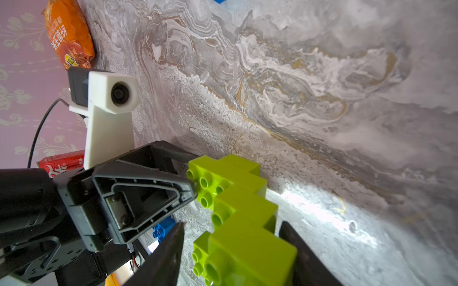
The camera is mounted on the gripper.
Where do I need to move, side to side and up and down, to be pointing at the lime green brick seen at 234,201?
right 0.003 m / up 0.016 m

